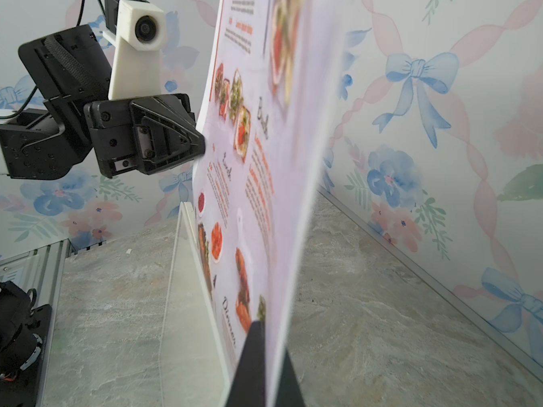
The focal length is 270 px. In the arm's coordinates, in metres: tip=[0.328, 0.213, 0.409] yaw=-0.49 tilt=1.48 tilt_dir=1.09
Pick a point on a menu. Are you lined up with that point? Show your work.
Menu: at (246, 146)
Spot straight below the gripper: (275, 336)
Gap right in the picture ~ -0.014 m
Gap up in the picture ~ 0.069 m
Picture right, in the arm's axes = (cos(yaw), sin(yaw)) = (cos(-0.49), sin(-0.49)) = (0.882, -0.471)
Picture up, in the arm's axes = (-sin(yaw), cos(yaw)) = (0.471, 0.882)
Move = gap right * picture right + gap up * picture up = -0.014 * (0.882, -0.471) + 0.069 * (0.471, 0.882) = (0.020, 0.067) m
New position = tip + move = (0.328, 0.213) + (0.020, 0.067) = (0.348, 0.280) m
Distance to move = sqrt(0.020**2 + 0.067**2) = 0.070 m
Lined up (within 0.02 m)? 0.070 >= 0.02, so no
